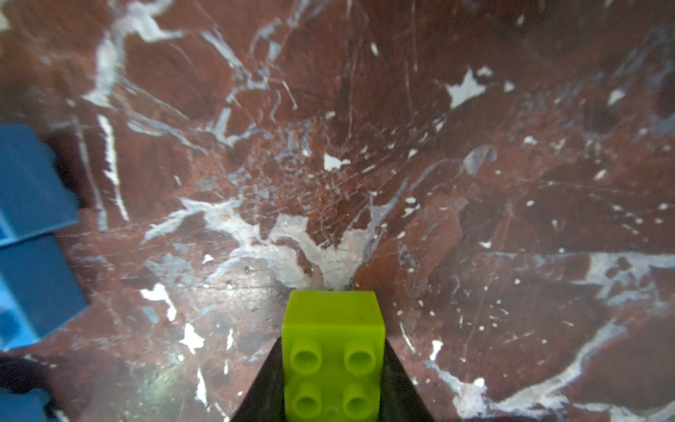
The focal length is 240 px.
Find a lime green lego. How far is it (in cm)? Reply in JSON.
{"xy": [334, 323], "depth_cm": 7.4}
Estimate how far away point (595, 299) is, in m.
0.10
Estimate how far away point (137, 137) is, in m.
0.08
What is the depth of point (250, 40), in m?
0.08
